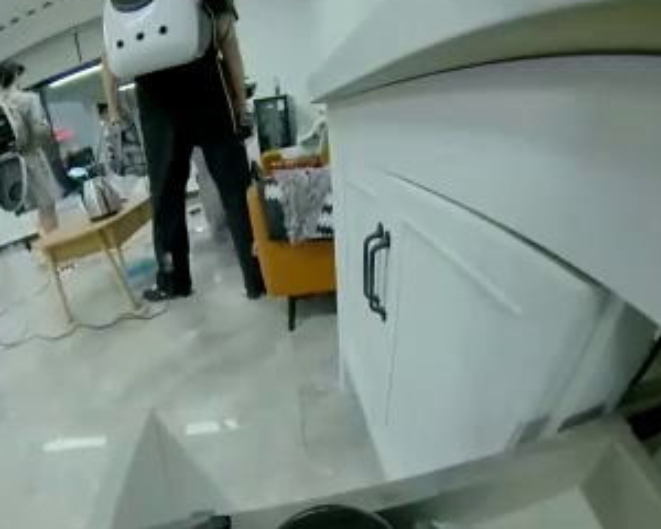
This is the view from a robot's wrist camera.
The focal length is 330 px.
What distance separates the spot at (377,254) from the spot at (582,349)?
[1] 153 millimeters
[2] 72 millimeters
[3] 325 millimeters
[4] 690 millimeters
3
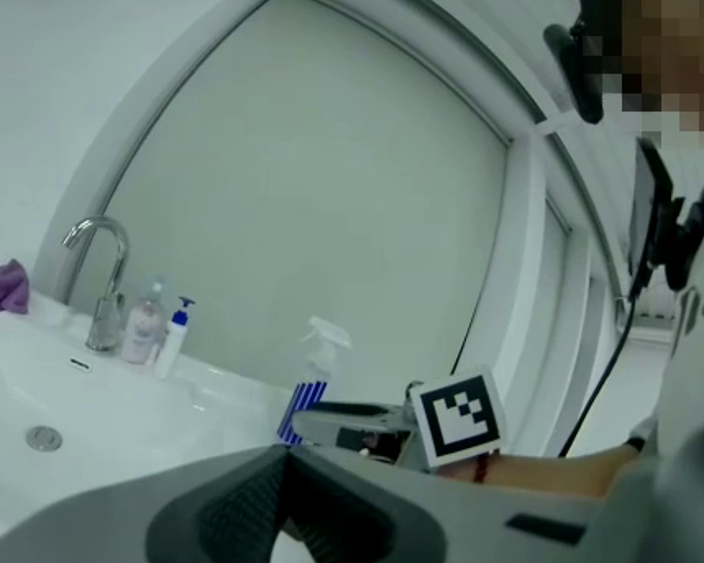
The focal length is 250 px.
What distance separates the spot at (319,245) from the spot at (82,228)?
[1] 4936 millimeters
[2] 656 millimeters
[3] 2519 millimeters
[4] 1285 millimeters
2
